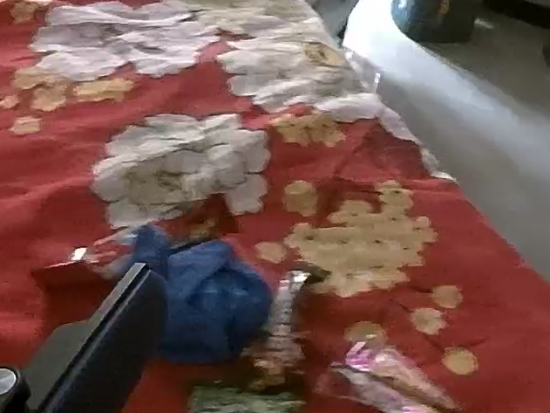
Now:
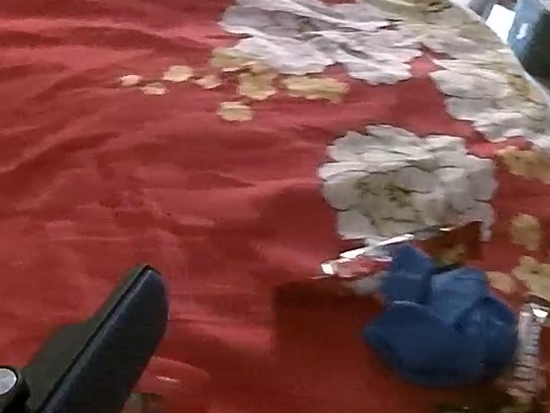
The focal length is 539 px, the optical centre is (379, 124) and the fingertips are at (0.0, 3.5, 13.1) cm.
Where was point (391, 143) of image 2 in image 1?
[167, 130]
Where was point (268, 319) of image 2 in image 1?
[39, 310]
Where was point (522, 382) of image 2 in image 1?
[275, 353]
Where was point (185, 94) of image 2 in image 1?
out of view
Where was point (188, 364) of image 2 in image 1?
out of view
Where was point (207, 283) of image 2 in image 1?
out of view
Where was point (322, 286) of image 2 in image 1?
[72, 273]
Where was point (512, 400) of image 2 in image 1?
[261, 371]
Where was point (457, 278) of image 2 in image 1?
[197, 253]
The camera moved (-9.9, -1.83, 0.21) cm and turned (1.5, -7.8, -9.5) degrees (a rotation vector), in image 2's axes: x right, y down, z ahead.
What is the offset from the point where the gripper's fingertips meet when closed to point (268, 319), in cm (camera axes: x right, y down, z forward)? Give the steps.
Match in image 1: (39, 310)
Lens distortion: too large to triangulate
Estimated depth: about 22.9 cm
Right of the camera: about -5.0 cm
Down from the camera: about 8.8 cm
From the fingertips = (right, down, depth) - fingertips = (-5.0, 8.8, 22.9) - (0.0, 3.5, 13.1) = (-5.0, 5.3, 9.8) cm
If I closed now, would that point be between the fingertips? no
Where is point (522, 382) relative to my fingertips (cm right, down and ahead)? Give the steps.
Match in image 1: (275, 353)
Lens distortion: too large to triangulate
Estimated depth: about 22.0 cm
Right of the camera: about 6.6 cm
Down from the camera: about 11.8 cm
From the fingertips = (right, down, depth) - fingertips = (6.6, 11.8, 22.0) - (0.0, 3.5, 13.1) = (6.6, 8.3, 8.9) cm
If I closed now, would that point be between the fingertips? no
